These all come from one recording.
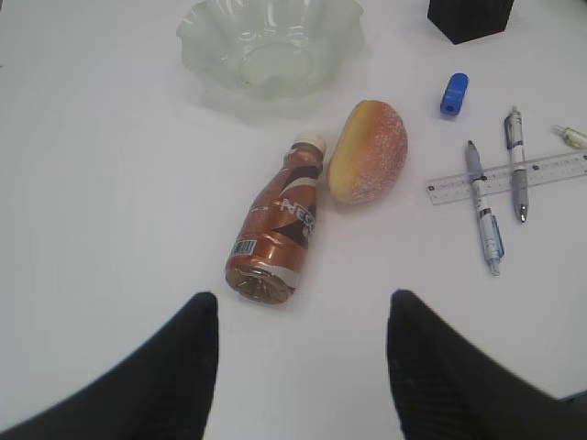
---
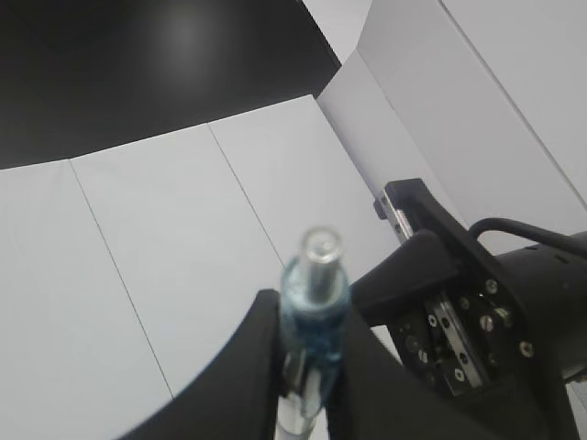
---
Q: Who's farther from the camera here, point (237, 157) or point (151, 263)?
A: point (237, 157)
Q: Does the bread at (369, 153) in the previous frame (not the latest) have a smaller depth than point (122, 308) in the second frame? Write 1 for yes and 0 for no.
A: 1
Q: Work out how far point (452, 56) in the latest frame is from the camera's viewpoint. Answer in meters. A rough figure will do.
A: 0.82 m
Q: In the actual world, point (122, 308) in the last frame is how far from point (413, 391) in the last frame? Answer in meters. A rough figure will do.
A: 0.79 m
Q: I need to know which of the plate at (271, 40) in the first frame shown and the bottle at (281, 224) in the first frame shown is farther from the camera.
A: the plate
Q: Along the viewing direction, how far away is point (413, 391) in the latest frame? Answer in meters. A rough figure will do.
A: 0.07 m
